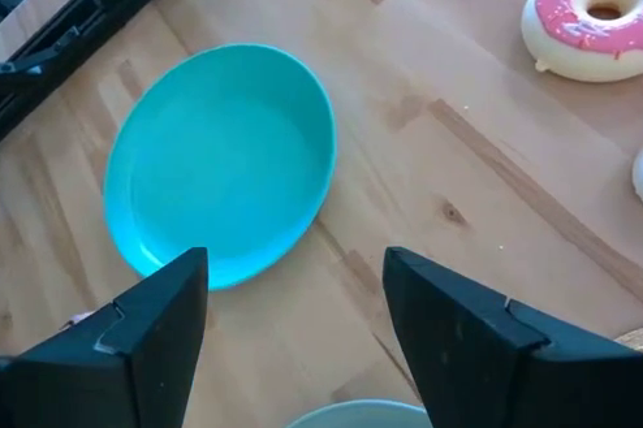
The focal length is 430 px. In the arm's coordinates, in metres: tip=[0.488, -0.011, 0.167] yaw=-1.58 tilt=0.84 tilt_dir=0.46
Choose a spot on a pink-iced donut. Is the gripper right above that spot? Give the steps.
Pink-iced donut: at (592, 48)
Where the gripper would land: (413, 322)
Offset right in the image ~ 0.117 m
Offset up in the image ~ 0.138 m
Image right, in the arm's axes = (cos(yaw), sin(yaw)) = (cos(-1.58), sin(-1.58)) = (-0.009, -1.000)
Image up, in the arm's axes = (-sin(yaw), cos(yaw)) = (1.000, -0.009)
Move = offset right * image right + offset up * image up = 0.117 * (-0.009, -1.000) + 0.138 * (1.000, -0.009) = (0.137, -0.118) m
Goal = tip + move = (0.488, -0.011) + (0.137, -0.118) = (0.625, -0.129) m
Length of the move = sqrt(0.137**2 + (-0.118)**2) = 0.181 m
Lined up (within 0.02 m)? 0.181 >= 0.02, so no
